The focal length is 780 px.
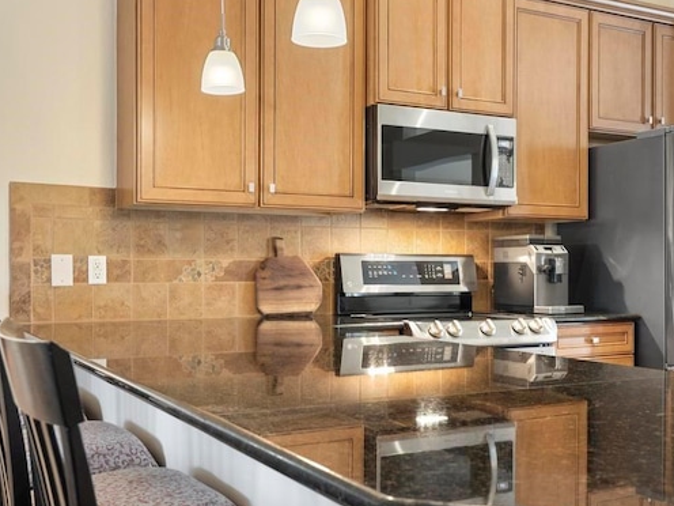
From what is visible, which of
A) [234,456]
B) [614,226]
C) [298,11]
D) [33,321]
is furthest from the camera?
[614,226]

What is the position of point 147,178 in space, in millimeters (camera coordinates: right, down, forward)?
(-707, -276, 2935)

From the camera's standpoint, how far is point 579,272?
156 inches

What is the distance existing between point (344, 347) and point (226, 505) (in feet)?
2.24

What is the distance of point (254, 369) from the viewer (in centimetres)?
154

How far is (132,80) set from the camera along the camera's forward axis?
9.76ft

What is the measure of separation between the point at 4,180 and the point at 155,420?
4.95 feet

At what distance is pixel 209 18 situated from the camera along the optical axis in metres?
3.04

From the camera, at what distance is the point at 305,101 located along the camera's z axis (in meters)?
3.22

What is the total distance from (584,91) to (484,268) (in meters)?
1.01

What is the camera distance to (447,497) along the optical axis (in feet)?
2.11

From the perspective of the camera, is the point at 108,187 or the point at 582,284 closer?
the point at 108,187

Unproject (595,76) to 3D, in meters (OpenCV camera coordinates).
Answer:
(1.30, -0.88, 3.90)

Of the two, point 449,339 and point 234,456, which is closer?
point 234,456

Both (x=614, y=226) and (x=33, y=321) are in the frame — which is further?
(x=614, y=226)

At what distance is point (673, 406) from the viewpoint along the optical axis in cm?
111

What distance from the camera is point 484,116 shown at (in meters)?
3.55

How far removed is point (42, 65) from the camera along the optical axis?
3.13 meters

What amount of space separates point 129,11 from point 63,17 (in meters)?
0.33

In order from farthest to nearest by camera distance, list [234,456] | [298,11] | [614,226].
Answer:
[614,226]
[298,11]
[234,456]

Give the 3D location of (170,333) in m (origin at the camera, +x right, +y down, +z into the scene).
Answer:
(-0.53, 0.26, 2.52)

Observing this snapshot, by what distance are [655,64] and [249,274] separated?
2.41 metres

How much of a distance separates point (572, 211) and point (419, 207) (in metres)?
0.81
